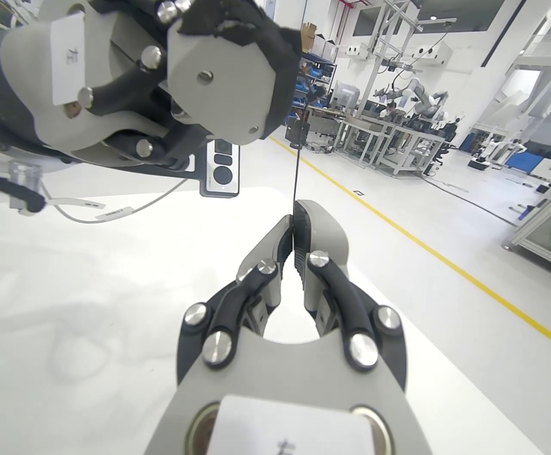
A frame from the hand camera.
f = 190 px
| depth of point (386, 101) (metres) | 3.5 |
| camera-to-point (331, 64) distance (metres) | 4.3 |
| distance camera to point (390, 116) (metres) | 3.5 |
